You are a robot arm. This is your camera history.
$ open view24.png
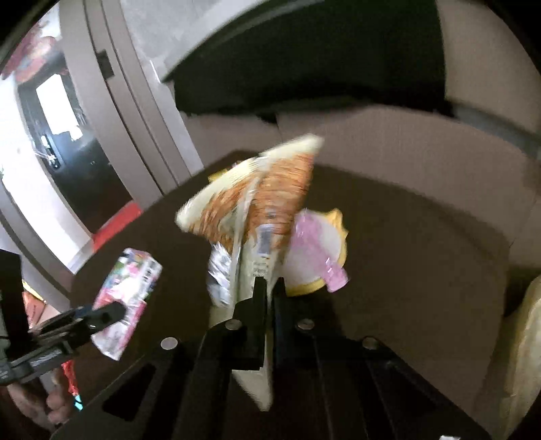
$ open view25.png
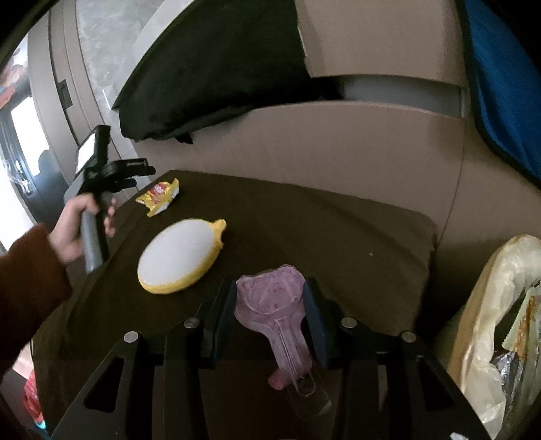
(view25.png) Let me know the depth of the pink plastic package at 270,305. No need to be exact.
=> 11 centimetres
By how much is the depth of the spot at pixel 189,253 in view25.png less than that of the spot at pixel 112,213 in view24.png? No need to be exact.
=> 145 centimetres
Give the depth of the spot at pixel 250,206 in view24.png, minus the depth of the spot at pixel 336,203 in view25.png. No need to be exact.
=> -10 centimetres
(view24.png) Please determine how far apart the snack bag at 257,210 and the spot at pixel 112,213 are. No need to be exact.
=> 219 centimetres
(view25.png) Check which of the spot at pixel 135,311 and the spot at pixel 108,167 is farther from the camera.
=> the spot at pixel 108,167
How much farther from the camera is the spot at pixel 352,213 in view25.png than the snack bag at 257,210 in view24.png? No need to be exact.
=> 9 centimetres
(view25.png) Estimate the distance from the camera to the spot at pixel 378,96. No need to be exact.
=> 15 centimetres
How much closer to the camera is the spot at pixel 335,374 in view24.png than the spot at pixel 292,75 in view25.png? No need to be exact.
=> 11 centimetres
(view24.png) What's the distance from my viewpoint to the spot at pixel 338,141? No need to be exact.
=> 29 centimetres
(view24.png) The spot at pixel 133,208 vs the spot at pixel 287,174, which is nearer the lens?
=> the spot at pixel 287,174
